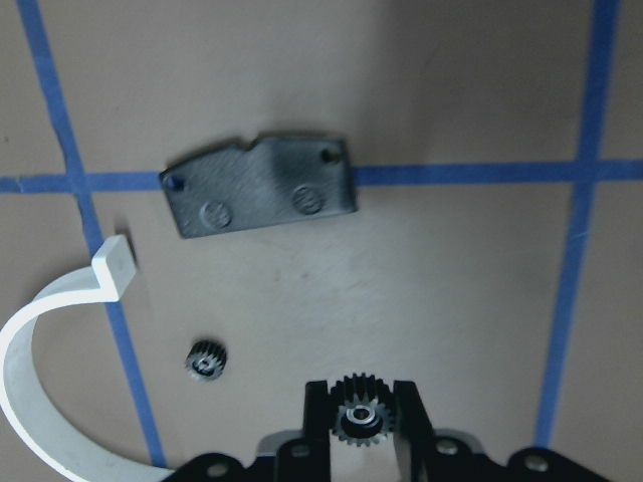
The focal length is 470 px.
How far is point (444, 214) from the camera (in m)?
0.205
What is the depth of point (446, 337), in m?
0.234
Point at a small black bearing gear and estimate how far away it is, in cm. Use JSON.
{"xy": [206, 360], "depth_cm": 25.1}
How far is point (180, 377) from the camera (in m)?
0.264
